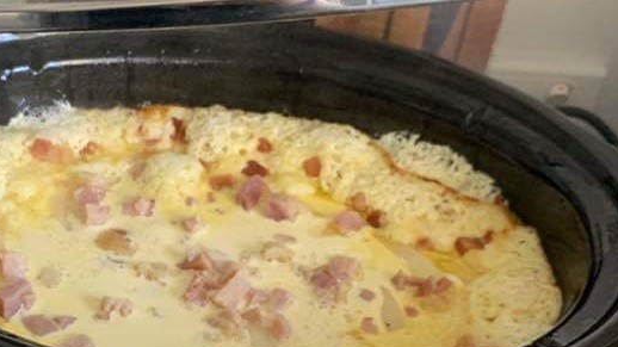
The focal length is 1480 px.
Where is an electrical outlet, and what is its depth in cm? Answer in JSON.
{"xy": [552, 79], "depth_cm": 96.6}
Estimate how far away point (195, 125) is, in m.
0.838
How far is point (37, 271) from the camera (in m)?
0.743
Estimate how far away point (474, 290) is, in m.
0.768
